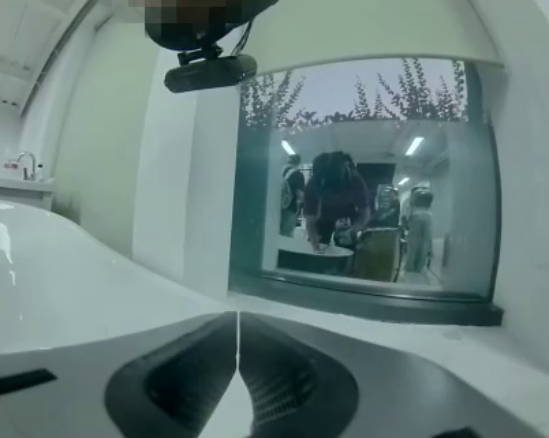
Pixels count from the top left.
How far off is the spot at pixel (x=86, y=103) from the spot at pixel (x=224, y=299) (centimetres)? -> 155.3 cm
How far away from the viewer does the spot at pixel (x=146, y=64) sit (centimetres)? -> 70.6 cm
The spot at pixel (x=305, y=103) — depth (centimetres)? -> 74.9 cm
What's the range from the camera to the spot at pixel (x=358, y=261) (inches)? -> 29.2 in
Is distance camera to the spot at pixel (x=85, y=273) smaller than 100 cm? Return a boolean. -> true
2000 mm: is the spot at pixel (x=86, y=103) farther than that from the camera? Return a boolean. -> false
